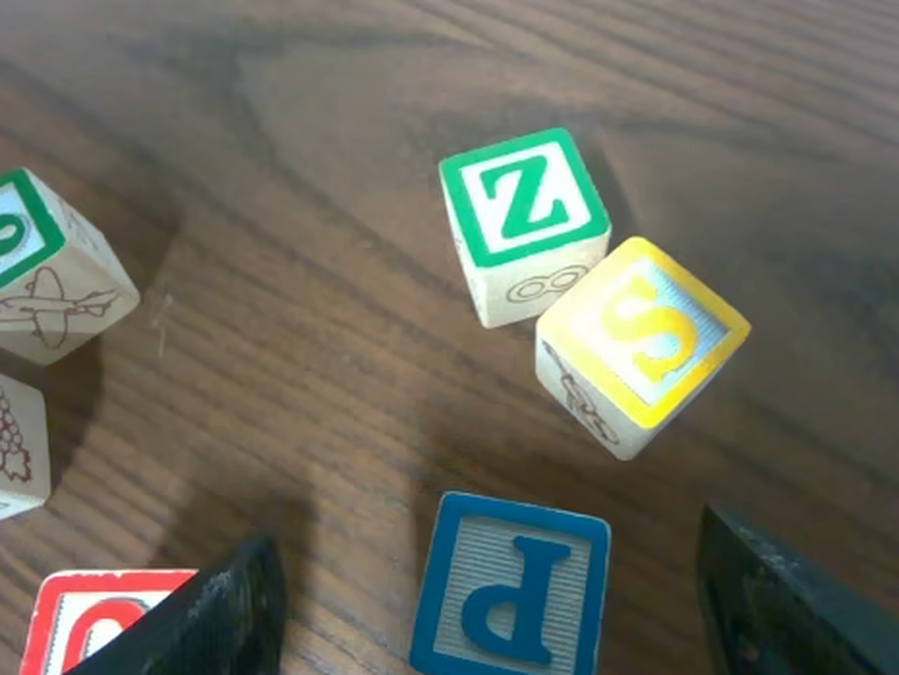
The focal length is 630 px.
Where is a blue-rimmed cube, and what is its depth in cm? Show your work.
Position in the image: (513, 583)
Edges: (423, 583), (601, 614)
Span in pixels = √((601 - 423)² + (614 - 583)²) = 181 px
Real span ≈ 2.9 cm
Depth = focal length × real span / span in pixels = 630 × 2.9 / 181 = 10.1 cm
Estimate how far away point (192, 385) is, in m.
0.155
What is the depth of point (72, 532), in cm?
14.4
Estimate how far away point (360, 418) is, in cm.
14.9
